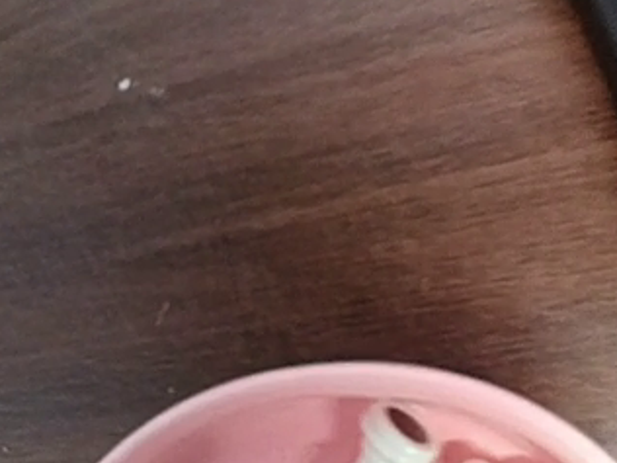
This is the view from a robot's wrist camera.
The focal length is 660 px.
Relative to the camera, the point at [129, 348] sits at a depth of 0.15 m.
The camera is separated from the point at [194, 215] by 0.15 m.
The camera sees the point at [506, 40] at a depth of 0.14 m.
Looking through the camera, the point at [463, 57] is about 0.14 m away.
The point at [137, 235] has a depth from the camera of 0.15 m.
